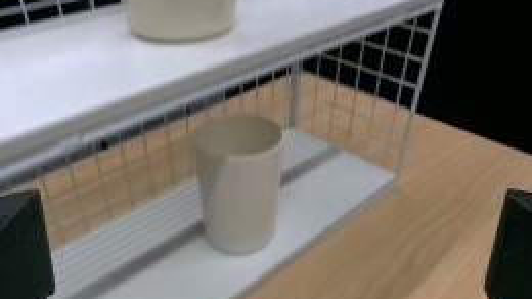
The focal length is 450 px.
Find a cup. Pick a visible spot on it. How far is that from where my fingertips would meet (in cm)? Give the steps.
Where the fingertips would meet: at (277, 223), depth ≈ 11.2 cm
Cup: at (240, 179), depth ≈ 33.6 cm
Forward = object depth - fingertip depth = 33.6 - 11.2 = 22.4 cm
Right of the fingertips ≈ -0.8 cm
Down from the fingertips ≈ -2.9 cm
Distance = √(forward² + right² + down²) = √(22.4² + (-0.8)² + (-2.9)²) = 22.6 cm
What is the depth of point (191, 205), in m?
0.449
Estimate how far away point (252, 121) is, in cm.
36.8
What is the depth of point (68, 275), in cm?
37.6
